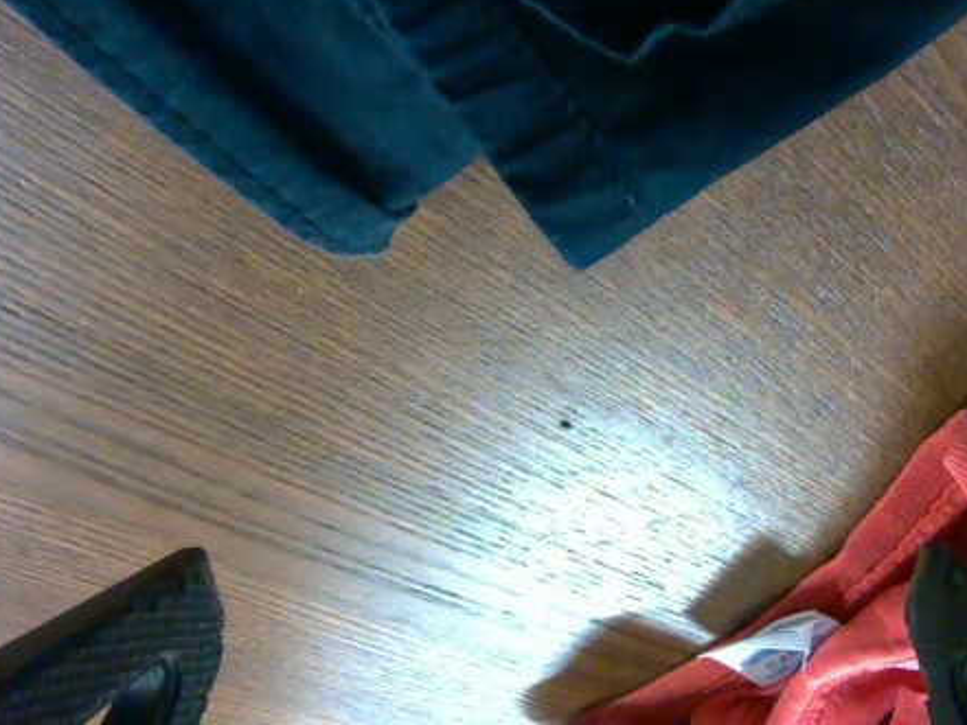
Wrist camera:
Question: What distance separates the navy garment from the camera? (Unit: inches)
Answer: 3.5

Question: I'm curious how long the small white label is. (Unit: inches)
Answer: 1.3

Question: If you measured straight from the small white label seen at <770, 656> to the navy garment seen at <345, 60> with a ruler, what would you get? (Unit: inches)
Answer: 7.5

